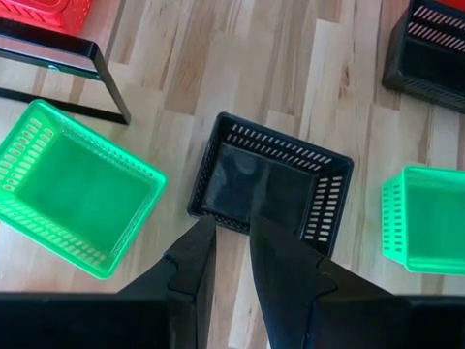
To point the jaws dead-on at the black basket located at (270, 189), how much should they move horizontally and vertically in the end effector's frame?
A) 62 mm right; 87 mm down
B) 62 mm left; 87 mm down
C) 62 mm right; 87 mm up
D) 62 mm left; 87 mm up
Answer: A) 62 mm right; 87 mm down
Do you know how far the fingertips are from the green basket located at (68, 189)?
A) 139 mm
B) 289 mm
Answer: B) 289 mm
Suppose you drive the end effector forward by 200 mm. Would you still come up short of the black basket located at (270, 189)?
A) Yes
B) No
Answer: A) Yes
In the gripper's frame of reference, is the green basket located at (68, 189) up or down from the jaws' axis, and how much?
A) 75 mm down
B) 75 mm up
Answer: A) 75 mm down
